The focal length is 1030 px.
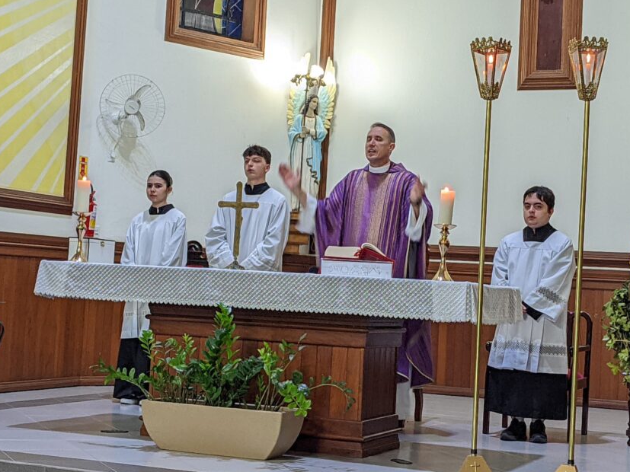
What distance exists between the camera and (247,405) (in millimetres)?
5366

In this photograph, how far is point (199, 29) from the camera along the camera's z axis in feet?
31.6

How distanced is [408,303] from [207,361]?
108 cm

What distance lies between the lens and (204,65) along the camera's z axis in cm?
945

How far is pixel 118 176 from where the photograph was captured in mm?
8813

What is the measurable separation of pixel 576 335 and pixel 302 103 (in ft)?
21.4

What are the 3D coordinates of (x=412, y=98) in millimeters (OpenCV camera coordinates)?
(957, -1350, 10154)

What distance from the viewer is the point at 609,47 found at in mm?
9494

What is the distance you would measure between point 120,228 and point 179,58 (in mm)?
1652

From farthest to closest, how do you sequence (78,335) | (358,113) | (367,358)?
(358,113) > (78,335) > (367,358)

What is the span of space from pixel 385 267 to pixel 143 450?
1.55 metres

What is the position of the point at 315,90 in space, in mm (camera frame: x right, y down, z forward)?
(8, -1428, 10189)

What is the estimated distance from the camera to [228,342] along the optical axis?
526 cm

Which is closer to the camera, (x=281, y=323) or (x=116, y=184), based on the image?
(x=281, y=323)

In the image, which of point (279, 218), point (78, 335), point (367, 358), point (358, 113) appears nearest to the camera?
point (367, 358)

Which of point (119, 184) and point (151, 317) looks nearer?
point (151, 317)

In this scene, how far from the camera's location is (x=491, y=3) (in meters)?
9.95

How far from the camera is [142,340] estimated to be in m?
5.42

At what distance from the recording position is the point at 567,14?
31.6ft

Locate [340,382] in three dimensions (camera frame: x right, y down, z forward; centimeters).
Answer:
(13, 76, 533)

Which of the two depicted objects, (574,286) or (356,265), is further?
(574,286)

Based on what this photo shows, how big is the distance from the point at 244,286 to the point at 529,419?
9.73 ft

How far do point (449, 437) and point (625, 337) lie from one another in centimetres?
268
